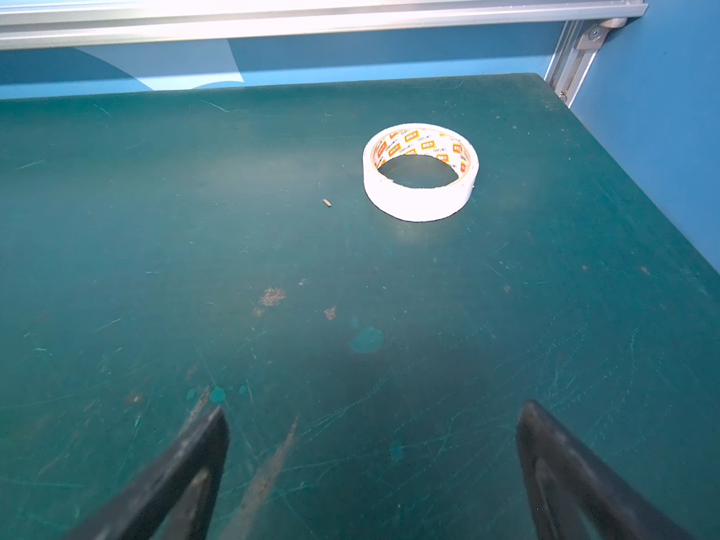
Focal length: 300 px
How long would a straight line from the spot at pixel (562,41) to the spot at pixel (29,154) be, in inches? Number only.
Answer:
23.2
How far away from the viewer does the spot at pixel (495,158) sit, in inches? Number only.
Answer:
10.6
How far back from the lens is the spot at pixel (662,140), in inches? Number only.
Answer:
10.3
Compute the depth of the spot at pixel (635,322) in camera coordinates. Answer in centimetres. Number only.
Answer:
18.0
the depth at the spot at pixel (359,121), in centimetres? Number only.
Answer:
31.3
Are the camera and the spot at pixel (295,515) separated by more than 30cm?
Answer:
no
